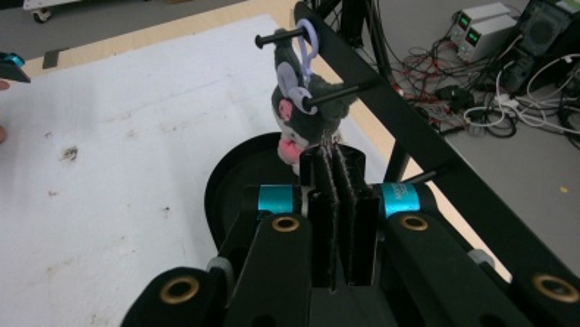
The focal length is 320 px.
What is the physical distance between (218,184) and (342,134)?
0.533 feet

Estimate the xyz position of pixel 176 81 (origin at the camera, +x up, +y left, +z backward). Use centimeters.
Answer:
(11.9, 16.4, -46.4)

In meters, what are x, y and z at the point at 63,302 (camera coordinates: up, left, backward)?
(-0.128, 0.208, -0.297)

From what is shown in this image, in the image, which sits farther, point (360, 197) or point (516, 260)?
point (516, 260)

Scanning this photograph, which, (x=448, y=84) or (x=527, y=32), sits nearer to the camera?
(x=527, y=32)

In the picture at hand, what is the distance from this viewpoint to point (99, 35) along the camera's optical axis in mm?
1603

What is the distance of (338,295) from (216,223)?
0.448ft

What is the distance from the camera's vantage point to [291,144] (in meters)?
0.304

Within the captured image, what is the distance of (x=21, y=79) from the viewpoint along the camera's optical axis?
35.0 centimetres

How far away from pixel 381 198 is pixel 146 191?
336mm

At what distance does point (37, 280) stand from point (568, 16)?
149.3cm

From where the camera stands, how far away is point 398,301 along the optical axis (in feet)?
0.228

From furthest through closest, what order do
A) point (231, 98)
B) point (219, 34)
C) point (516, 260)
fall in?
point (219, 34) → point (231, 98) → point (516, 260)

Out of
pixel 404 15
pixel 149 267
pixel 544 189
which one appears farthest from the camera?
pixel 404 15

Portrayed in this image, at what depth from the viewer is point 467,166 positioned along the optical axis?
5.41 inches

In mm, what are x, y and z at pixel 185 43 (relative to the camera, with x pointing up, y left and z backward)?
(194, 168, -515)

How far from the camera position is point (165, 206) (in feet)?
1.148

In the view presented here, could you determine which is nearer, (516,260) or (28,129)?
(516,260)

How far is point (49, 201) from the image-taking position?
14.08 inches

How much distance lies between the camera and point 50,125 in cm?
42.3

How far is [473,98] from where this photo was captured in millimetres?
1283

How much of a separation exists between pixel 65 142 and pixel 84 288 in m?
0.197

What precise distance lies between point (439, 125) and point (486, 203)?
123.0cm
